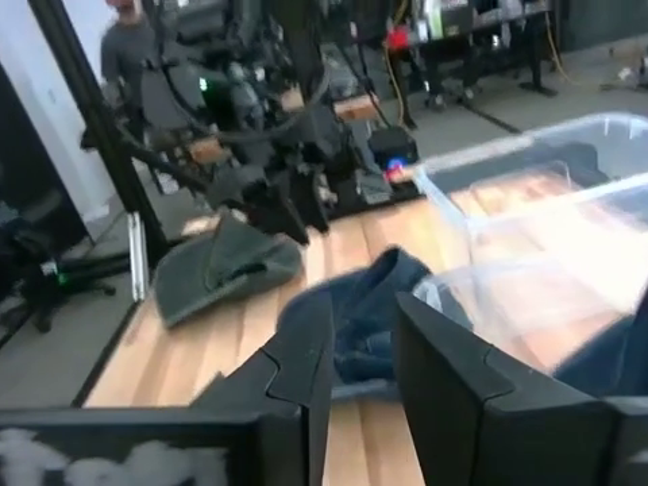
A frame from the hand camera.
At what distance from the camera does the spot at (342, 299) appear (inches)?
The depth is 19.3 inches.
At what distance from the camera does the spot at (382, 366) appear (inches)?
The depth is 15.7 inches.
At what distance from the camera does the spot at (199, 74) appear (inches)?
The depth is 15.5 inches.
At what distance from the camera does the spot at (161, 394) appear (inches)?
The depth is 19.8 inches.
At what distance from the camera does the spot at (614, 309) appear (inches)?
The depth is 17.4 inches.
